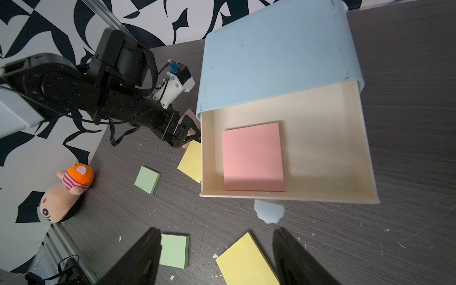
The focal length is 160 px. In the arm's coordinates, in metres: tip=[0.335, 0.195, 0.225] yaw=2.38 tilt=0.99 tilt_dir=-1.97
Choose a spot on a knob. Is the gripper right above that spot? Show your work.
Knob: at (269, 213)
Going straight down, the gripper lands at: (279, 228)
Error right in the picture ≈ 0.012 m (measured in the arm's xy plane; from this camera angle, the point appears left of the landing spot)
Error up in the picture ≈ 0.015 m
Picture right, in the arm's axes = (cos(yaw), sin(yaw)) = (cos(2.38), sin(2.38)) = (-0.724, 0.690)
Picture up, in the arm's axes = (-sin(yaw), cos(yaw)) = (-0.690, -0.724)
Move = error right × picture right + error up × picture up = 0.012 × (-0.724, 0.690) + 0.015 × (-0.690, -0.724) = (-0.019, -0.003) m
New position = tip + move = (0.335, 0.195) + (-0.019, -0.003) = (0.316, 0.192) m
Distance to move = √((-0.019)² + (-0.003)²) = 0.019 m
Lined up (within 0.02 m)? 0.019 < 0.02, so yes
